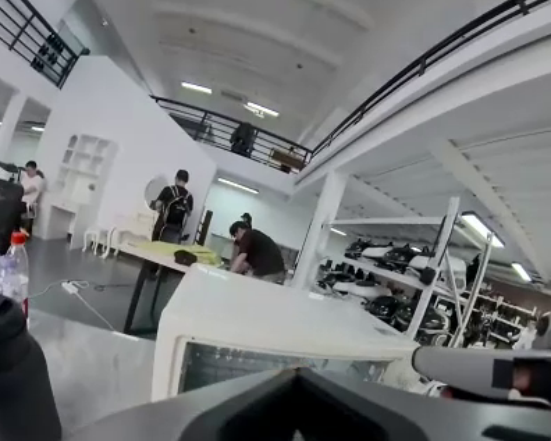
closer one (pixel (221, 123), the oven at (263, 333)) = oven at (263, 333)
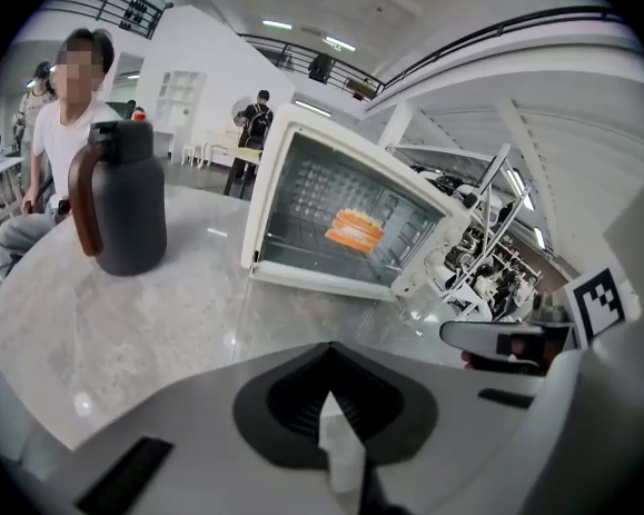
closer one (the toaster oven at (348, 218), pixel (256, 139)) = toaster oven at (348, 218)
